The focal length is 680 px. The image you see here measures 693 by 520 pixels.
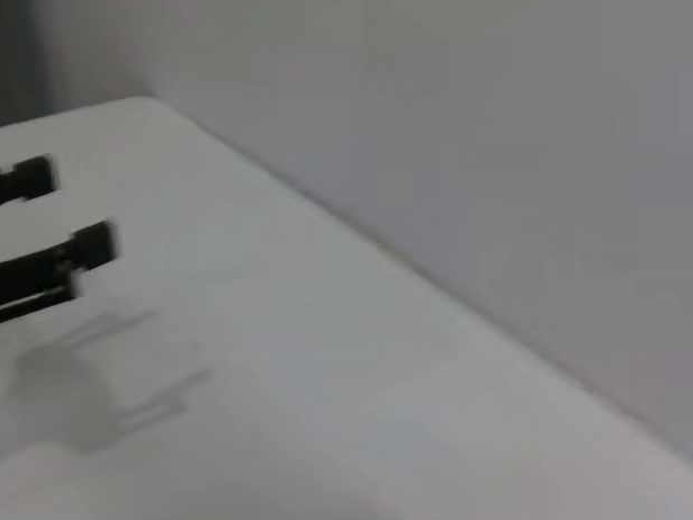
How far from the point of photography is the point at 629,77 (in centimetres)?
32.7

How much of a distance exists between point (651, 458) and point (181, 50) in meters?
0.501

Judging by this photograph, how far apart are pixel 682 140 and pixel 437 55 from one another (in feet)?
0.502

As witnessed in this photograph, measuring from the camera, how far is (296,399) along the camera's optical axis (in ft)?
1.304

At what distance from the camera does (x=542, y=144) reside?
379 millimetres

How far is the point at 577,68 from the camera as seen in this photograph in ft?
1.129

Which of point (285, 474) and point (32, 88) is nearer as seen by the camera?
point (285, 474)

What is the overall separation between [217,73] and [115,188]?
0.136 m

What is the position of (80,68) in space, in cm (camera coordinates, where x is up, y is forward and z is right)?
(22.2, 79.8, -30.8)

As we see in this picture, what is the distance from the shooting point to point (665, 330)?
372 millimetres

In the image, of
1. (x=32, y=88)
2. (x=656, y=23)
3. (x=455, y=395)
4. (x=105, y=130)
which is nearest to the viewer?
(x=656, y=23)

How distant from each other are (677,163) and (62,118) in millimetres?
527

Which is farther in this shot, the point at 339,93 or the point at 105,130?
the point at 105,130

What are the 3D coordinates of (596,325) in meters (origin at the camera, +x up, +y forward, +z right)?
(-0.039, 0.404, 0.148)

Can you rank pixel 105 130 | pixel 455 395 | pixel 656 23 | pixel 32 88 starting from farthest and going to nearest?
pixel 32 88
pixel 105 130
pixel 455 395
pixel 656 23

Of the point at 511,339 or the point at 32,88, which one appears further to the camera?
the point at 32,88

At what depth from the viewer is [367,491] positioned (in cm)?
35.4

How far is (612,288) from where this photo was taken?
0.385m

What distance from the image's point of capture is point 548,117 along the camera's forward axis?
36.9 cm

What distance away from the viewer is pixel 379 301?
475 millimetres

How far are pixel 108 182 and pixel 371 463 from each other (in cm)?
33.1

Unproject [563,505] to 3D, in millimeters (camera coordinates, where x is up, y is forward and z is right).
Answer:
(-130, 361, 114)

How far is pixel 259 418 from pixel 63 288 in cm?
15.1
